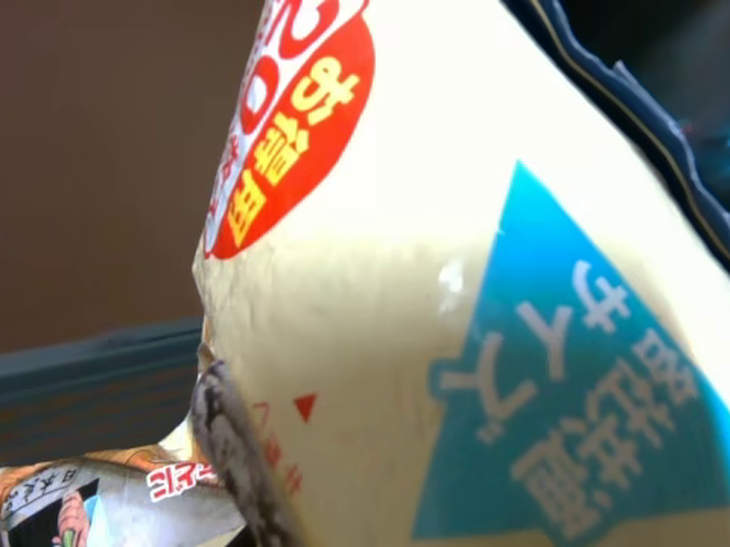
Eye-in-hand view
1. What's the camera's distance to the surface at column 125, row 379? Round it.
Close to 0.37 m.
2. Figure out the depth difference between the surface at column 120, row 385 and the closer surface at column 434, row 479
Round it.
Estimated 0.31 m.
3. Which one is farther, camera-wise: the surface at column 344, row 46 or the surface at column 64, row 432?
The surface at column 64, row 432 lies farther out.
